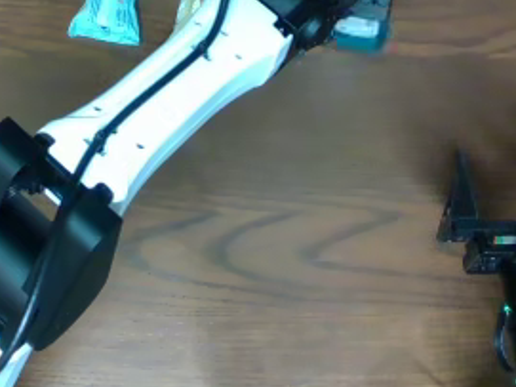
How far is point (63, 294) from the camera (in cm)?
46.7
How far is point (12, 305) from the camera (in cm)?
49.4
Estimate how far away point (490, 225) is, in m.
0.701
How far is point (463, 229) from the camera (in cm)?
70.7
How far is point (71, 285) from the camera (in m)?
0.462
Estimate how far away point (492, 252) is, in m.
0.695
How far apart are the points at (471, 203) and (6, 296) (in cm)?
40.4
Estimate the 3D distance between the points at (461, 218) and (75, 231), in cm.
38.1
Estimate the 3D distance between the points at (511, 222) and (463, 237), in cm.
4.2
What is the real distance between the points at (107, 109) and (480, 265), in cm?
39.8
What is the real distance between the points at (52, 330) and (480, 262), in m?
0.391
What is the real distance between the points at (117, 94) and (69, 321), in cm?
13.9
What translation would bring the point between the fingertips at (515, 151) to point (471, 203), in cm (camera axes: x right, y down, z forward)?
-5.4, 4.0, -4.7
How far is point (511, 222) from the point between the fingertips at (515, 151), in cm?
8.6
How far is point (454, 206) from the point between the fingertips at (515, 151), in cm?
9.4
